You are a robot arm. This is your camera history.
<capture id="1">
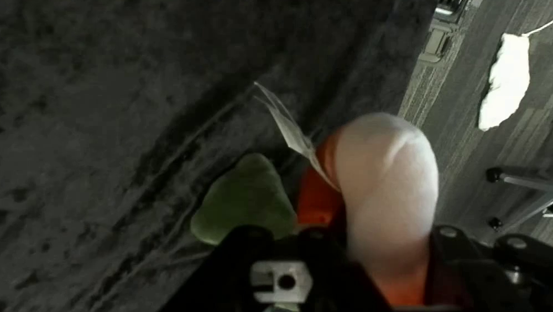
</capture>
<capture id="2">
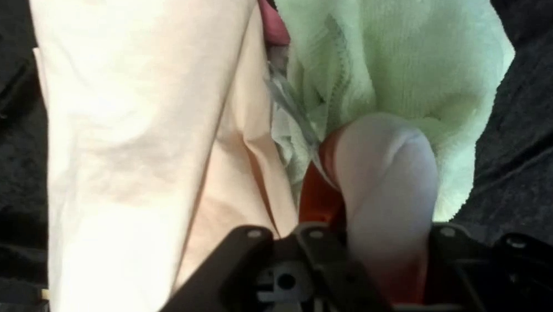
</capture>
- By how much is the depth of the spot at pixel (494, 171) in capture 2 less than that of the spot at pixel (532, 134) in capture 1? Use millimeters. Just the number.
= 1389
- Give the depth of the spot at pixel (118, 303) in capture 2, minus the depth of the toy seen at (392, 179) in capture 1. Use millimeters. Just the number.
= 92
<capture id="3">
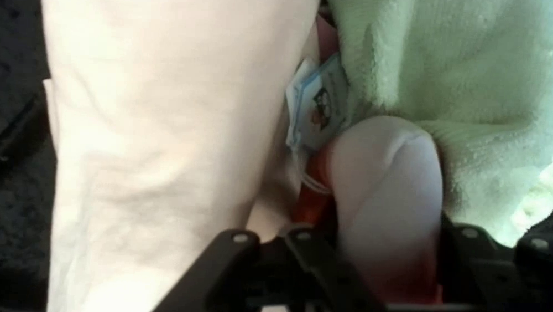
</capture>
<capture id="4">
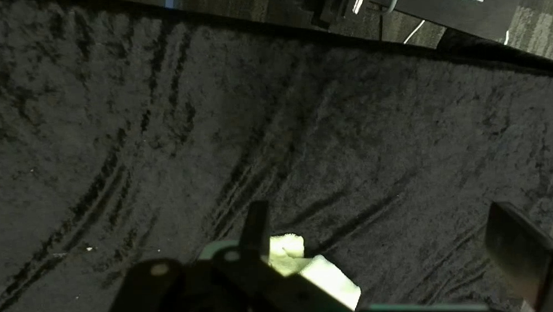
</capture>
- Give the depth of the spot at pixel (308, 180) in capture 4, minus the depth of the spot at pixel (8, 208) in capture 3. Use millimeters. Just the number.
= 221
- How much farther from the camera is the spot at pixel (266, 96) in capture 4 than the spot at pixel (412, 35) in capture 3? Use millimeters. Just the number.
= 280
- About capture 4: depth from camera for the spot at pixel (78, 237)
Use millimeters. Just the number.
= 466
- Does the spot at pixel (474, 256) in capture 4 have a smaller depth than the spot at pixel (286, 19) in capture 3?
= No
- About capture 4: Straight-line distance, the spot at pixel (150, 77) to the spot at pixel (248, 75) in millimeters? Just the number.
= 97
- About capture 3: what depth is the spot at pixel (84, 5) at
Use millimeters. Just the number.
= 163
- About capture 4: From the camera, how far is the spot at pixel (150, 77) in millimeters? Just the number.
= 415
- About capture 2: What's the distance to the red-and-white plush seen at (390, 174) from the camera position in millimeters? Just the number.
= 122
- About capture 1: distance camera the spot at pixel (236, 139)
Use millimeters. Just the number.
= 282
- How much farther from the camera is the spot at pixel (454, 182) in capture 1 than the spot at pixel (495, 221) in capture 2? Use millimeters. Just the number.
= 1372
